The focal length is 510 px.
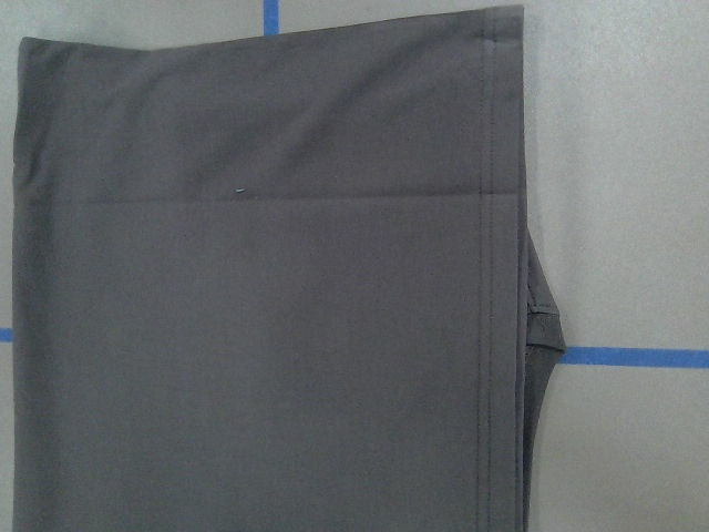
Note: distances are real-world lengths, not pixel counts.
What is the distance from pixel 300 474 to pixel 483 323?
14.4cm

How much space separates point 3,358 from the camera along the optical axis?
0.36 metres

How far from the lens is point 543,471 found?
284mm

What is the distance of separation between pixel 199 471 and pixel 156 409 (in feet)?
0.16

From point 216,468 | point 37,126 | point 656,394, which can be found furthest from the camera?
point 37,126

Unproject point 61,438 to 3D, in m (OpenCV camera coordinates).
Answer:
(-0.201, 0.119, 0.348)

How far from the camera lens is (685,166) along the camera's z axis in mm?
269

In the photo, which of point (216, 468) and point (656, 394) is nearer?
point (656, 394)

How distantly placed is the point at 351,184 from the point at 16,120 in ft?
0.80

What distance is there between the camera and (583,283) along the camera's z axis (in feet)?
0.92

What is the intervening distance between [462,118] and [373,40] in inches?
2.79

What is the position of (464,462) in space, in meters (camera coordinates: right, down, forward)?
(0.061, 0.112, 0.289)

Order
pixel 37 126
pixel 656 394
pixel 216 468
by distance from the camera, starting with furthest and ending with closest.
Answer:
1. pixel 37 126
2. pixel 216 468
3. pixel 656 394

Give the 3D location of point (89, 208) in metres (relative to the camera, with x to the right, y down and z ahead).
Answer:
(-0.178, -0.037, 0.342)

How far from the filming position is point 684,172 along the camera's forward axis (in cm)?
26.9

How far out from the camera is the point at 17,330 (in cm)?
35.4

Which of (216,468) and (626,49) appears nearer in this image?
(626,49)

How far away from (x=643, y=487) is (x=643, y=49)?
0.768 feet

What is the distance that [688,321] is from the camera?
26.8 centimetres

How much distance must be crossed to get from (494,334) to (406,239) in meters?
0.07

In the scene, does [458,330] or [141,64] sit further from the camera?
[141,64]

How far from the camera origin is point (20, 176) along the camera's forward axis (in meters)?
0.35

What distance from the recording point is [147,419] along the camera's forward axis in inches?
13.15
